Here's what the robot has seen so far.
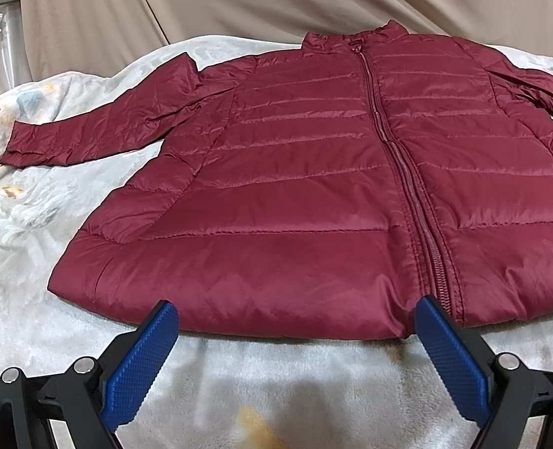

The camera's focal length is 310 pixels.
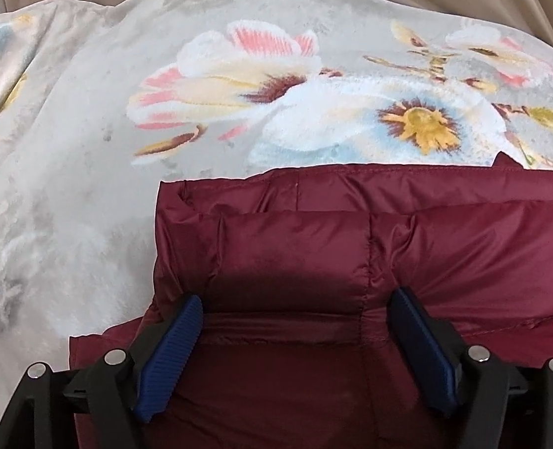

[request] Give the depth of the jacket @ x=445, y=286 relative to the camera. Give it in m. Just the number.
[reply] 0.102
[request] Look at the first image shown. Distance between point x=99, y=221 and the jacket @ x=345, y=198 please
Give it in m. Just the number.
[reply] 0.161
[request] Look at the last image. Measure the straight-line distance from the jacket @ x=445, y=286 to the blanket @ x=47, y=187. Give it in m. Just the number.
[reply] 0.271
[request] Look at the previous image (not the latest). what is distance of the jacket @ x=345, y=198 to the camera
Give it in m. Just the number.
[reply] 0.152
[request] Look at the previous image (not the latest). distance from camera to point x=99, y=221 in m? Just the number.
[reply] 0.185
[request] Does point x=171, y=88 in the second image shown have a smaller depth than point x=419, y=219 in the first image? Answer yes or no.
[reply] No
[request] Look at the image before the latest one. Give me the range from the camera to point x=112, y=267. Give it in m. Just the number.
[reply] 0.148
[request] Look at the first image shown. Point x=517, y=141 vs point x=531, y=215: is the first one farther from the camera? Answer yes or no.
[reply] Yes
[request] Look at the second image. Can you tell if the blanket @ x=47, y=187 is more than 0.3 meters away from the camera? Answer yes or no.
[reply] No
